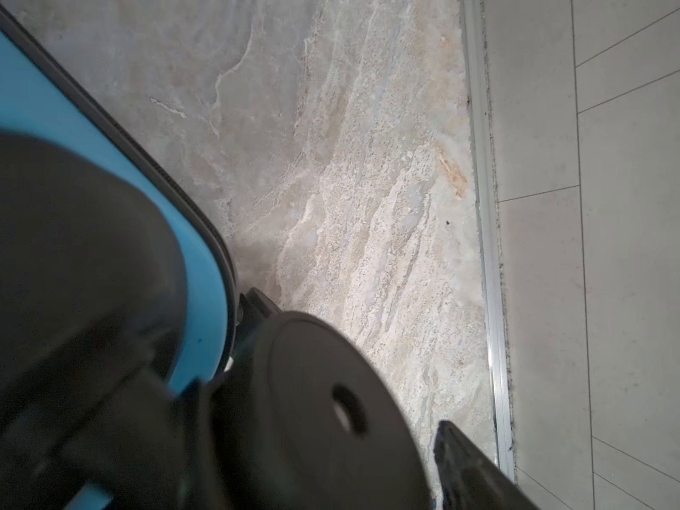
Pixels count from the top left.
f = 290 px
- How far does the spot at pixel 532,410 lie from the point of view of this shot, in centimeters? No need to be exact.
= 34
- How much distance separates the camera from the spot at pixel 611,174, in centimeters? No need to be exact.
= 25
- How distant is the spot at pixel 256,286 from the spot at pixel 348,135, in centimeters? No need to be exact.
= 15
